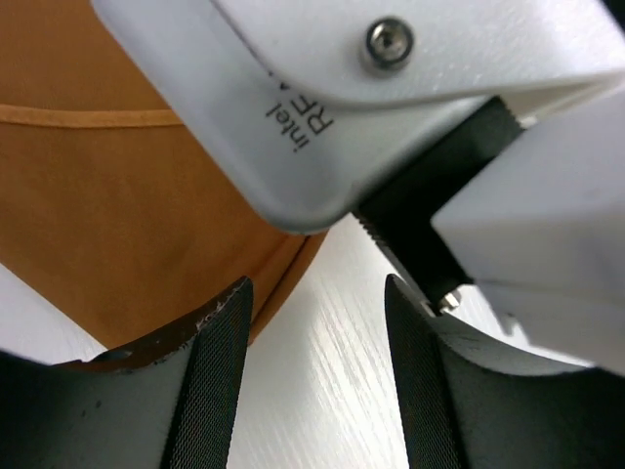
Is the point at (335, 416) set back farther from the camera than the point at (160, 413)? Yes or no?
Yes
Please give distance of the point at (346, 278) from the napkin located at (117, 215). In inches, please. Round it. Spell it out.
Five inches
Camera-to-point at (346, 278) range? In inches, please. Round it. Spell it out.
Eight inches
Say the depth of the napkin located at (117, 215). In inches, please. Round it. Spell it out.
Seven inches
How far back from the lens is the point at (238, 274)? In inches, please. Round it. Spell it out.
Seven inches
